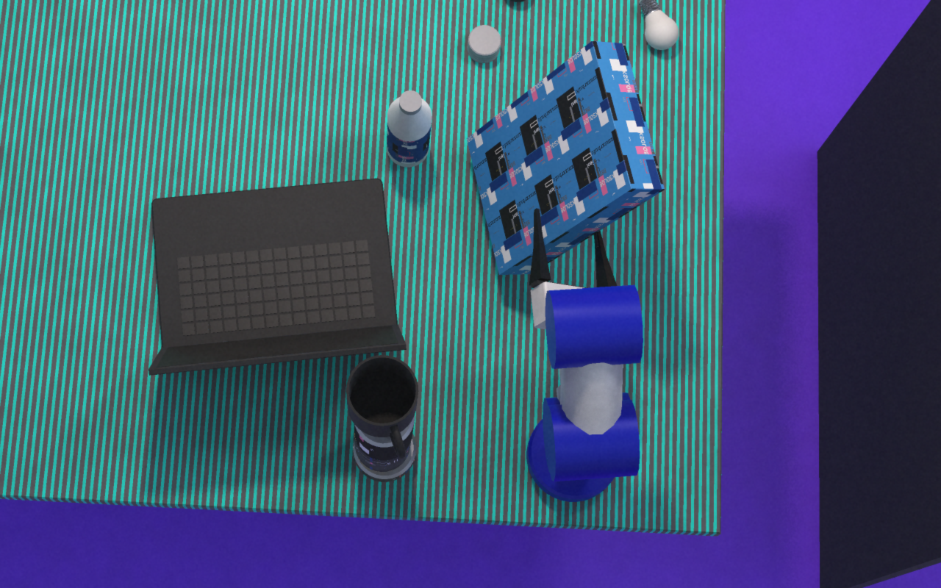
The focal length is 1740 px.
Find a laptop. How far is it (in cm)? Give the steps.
Position in the image: (273, 276)
Opposite edges: (158, 286), (390, 263)
Apparent size = sqrt((390 - 158)^2 + (286 - 263)^2) = 233 px
Physical size: about 32.1 cm
Depth = focal length * physical size / apparent size = 1740 * 32.1 / 233 = 239.7 cm
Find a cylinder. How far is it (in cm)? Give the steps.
Position in the image: (484, 44)
Opposite edges: (484, 25), (484, 62)
Apparent size = 62 - 25 = 37 px
Physical size: about 5.4 cm
Depth = focal length * physical size / apparent size = 1740 * 5.4 / 37 = 253.9 cm
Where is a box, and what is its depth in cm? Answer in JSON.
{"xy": [565, 157], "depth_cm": 224.9}
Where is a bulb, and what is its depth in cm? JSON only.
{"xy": [658, 26], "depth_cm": 249.3}
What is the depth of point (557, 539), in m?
3.07
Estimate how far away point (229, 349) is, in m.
2.29
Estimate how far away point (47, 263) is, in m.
2.40
